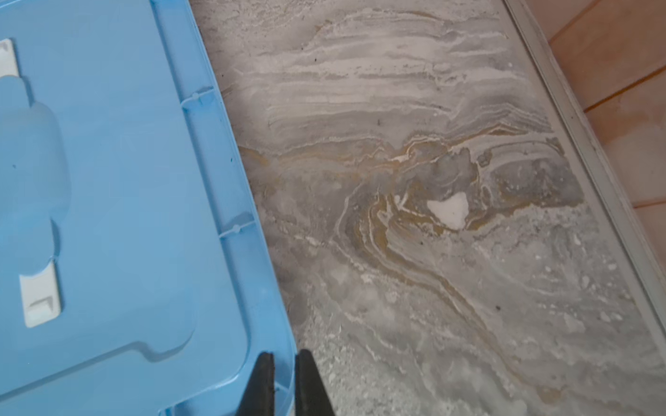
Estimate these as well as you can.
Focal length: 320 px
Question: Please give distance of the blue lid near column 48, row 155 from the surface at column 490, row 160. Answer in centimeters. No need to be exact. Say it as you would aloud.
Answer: Twenty-five centimetres

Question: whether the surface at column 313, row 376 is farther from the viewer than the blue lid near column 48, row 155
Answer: No

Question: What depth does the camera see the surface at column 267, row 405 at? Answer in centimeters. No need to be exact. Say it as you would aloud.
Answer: Seven centimetres

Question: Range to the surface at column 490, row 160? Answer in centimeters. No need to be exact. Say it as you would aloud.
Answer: Nineteen centimetres

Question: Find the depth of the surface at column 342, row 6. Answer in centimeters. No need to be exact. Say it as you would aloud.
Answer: Nineteen centimetres

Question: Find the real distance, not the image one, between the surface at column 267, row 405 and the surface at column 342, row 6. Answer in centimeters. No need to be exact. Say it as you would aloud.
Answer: Twenty centimetres

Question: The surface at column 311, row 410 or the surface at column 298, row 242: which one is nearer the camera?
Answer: The surface at column 311, row 410

